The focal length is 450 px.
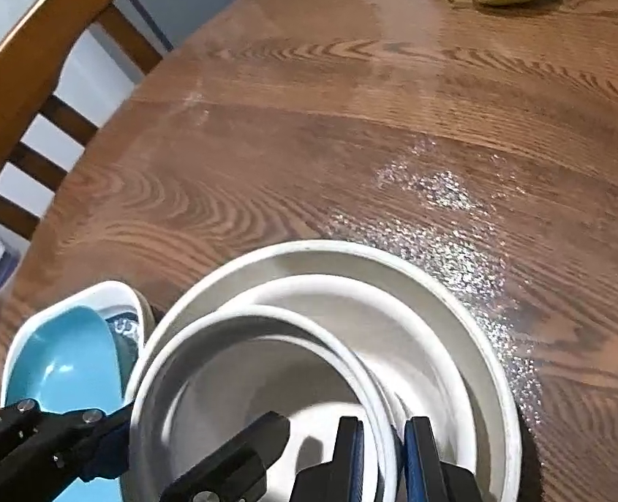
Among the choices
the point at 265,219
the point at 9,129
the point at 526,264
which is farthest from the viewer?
the point at 9,129

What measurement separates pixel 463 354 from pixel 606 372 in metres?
0.079

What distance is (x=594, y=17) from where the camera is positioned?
0.788ft

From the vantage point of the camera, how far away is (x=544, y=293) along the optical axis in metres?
0.173

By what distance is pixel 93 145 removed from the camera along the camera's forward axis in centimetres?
39.4

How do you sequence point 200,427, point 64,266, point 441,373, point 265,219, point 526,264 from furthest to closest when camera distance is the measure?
point 64,266 → point 265,219 → point 526,264 → point 200,427 → point 441,373

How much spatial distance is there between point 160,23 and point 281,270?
1.361 m

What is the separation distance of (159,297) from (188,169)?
96 mm

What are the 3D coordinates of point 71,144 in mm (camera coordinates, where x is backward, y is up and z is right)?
(-1540, 431, -921)

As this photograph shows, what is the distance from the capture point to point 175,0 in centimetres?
108.9

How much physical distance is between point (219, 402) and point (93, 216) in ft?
0.819

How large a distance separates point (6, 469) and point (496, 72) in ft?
0.982

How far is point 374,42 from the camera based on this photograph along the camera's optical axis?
0.299 m

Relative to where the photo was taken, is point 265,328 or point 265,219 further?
point 265,219

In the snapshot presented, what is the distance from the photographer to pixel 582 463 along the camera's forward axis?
0.134 metres

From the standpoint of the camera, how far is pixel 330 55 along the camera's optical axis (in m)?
0.309

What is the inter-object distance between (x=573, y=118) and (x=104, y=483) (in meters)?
0.323

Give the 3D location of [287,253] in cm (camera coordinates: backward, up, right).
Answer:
(-15.9, -0.1, -0.7)

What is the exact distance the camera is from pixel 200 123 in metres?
0.329

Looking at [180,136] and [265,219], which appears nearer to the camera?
[265,219]

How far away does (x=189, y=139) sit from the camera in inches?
12.74

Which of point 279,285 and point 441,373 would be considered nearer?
point 441,373

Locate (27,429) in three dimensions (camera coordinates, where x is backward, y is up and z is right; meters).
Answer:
(-0.119, -0.053, -0.095)
